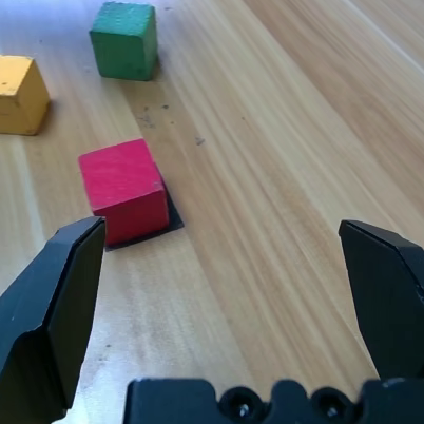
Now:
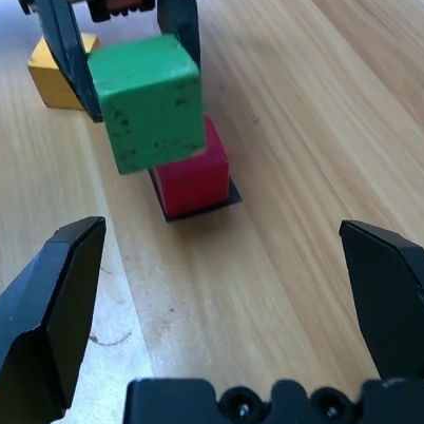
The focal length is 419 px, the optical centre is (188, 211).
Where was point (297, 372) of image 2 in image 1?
hidden
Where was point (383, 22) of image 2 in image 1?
[328, 40]
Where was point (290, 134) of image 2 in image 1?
[234, 155]
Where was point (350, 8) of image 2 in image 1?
[296, 27]
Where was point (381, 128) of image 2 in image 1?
[325, 147]
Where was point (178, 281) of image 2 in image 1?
[116, 314]
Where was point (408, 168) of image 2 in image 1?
[352, 187]
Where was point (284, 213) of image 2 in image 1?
[227, 238]
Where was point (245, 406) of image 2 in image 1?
on the gripper
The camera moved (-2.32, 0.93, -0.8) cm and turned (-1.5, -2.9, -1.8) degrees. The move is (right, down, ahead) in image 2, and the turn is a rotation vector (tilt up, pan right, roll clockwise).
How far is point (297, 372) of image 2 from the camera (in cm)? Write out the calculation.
Match in image 1: hidden, so can't triangulate
Depth ≈ 20.7 cm
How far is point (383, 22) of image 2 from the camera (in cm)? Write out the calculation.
Match in image 1: (328, 40)
Lens distortion: small
Without the rotation = (328, 40) rotated by (1.5, 2.9, 1.8) degrees = (359, 29)
Parallax in x = 359 - 383 = -24 px
Pixels from centre = 359 - 188 = 171 px
Depth = (focal length × move right - pixels from centre × move ahead) / parallax = (419 × (-2.32) - 171 × (-0.8)) / (-24) = (-972.08 - (-136.8)) / (-24) = -835.28 / (-24) = 34.8 cm
